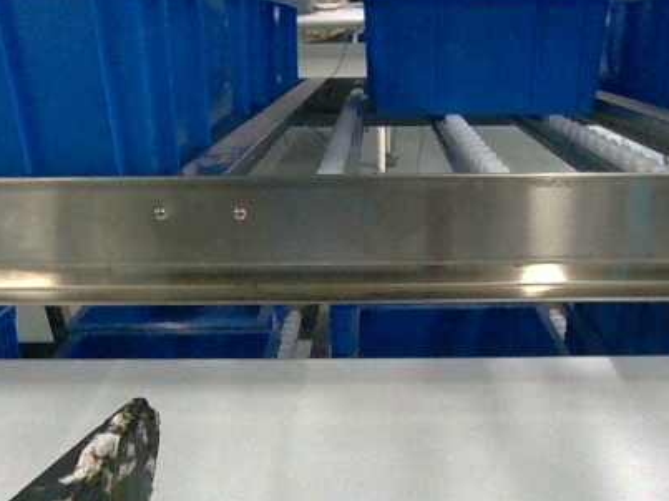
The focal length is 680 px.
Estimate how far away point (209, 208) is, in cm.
46.4
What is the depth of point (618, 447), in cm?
47.3
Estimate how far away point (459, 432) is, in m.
0.485
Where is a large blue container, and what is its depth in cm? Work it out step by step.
Pixel: (502, 48)
Endpoints: (367, 50), (600, 50)
Span in the image = 600 - 367 = 233 px
True span ≈ 31.4 cm
Distance from the camera = focal length * true span / span in the image = 680 * 31.4 / 233 = 91.6 cm
